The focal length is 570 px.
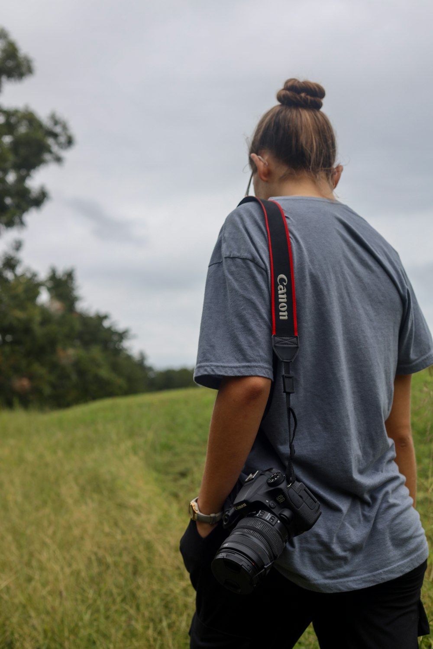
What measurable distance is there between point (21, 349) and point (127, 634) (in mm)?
17981

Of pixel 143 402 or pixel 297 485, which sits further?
pixel 143 402

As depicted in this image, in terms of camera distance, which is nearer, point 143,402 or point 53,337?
point 143,402

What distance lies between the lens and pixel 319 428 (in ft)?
4.36

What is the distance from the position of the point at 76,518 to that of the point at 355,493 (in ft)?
12.2

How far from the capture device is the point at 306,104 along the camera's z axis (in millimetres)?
1573

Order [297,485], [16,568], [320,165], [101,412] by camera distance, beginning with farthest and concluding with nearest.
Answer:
1. [101,412]
2. [16,568]
3. [320,165]
4. [297,485]

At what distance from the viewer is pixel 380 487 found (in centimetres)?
141

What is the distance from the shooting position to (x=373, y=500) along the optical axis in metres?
1.39

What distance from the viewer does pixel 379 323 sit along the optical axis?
4.77 ft

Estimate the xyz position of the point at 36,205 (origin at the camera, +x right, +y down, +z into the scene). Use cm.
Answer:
(-607, -402, 1925)

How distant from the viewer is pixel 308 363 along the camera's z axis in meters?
1.34

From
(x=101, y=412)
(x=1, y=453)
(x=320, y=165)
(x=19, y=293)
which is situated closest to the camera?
(x=320, y=165)

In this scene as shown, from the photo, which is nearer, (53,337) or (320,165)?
(320,165)

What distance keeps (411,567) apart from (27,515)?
4.20 metres

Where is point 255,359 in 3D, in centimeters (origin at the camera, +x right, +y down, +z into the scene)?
(9, 8, 126)

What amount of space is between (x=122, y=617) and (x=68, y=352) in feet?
69.2

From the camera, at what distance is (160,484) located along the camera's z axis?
5562 mm

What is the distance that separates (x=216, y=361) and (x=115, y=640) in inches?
87.2

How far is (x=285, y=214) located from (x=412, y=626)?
3.47 ft

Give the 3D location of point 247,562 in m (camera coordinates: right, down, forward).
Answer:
(0.06, 0.50, 1.19)

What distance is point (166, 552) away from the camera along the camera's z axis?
3686mm

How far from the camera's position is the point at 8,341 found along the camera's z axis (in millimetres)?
19062
